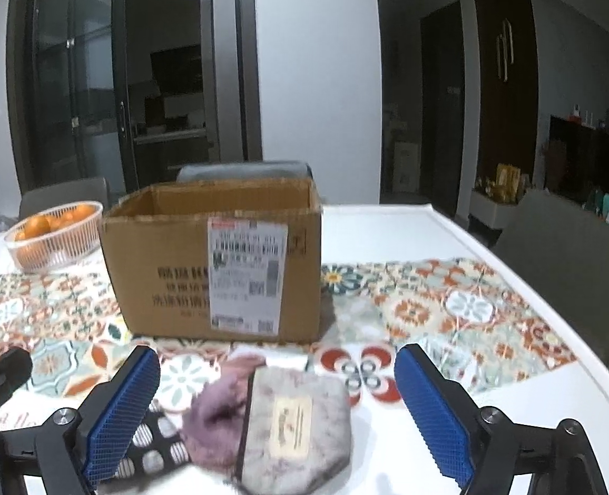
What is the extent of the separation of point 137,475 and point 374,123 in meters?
1.593

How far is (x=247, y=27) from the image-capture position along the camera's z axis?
1.263 meters

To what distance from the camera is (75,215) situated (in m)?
0.600

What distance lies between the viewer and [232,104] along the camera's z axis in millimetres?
1534

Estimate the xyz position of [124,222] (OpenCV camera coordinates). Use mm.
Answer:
(-177, -26, 285)

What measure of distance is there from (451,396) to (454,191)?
10.361 ft

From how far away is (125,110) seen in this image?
56.21 inches

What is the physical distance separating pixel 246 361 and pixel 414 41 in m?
3.874

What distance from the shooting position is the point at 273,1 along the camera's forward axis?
120.6cm

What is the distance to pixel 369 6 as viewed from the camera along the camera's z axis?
1.237 meters

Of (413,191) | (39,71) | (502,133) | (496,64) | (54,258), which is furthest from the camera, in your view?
(413,191)

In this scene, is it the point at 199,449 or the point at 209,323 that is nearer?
the point at 199,449

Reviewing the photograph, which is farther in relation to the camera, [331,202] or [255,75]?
[331,202]

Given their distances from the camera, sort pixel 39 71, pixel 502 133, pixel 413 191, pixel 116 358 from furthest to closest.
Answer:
1. pixel 413 191
2. pixel 502 133
3. pixel 39 71
4. pixel 116 358

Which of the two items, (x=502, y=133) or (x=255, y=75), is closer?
(x=255, y=75)

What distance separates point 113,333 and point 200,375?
0.484 ft

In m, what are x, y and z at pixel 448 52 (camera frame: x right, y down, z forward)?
(1.423, -1.866, 2.510)

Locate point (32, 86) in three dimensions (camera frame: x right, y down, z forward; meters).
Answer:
(-1.629, -1.023, 1.280)

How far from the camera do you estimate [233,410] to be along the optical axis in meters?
0.232

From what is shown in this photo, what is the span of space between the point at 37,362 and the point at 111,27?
1.779m

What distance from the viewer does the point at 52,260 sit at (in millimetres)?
500

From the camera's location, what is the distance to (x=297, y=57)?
4.375ft

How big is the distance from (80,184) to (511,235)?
1.116 m
